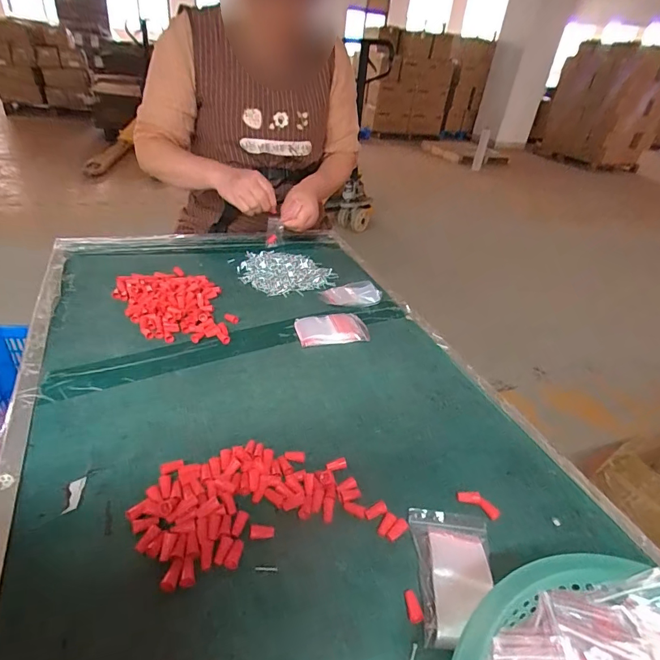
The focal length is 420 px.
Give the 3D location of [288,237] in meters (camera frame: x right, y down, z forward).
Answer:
(-0.099, -0.224, 1.009)

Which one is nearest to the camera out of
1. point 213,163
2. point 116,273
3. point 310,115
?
point 116,273

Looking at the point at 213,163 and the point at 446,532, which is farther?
the point at 213,163

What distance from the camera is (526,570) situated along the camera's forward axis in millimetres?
287

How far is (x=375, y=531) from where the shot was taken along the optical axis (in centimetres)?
40.3

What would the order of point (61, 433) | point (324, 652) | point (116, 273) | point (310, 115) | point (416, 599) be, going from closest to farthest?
point (324, 652) → point (416, 599) → point (61, 433) → point (116, 273) → point (310, 115)

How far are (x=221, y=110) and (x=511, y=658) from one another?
1067 millimetres

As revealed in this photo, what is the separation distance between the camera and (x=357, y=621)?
34.1 cm

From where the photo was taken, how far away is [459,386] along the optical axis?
0.619m

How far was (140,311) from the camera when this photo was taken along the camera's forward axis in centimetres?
66.4

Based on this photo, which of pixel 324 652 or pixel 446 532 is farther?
pixel 446 532

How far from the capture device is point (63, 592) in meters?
0.338

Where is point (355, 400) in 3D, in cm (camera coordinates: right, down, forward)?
(3.5, 9.5, 56.3)

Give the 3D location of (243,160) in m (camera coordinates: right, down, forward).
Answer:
(-0.205, -0.403, 0.993)

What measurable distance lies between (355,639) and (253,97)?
101.8cm

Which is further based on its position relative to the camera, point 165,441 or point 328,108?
point 328,108

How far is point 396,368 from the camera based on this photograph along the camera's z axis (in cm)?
63.5

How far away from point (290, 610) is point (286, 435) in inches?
7.23

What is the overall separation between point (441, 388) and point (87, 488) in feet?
1.473

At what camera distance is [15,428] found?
1.496 ft

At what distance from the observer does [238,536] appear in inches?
15.05

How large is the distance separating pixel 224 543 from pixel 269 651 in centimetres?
9.1

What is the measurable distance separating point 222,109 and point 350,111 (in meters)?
0.322
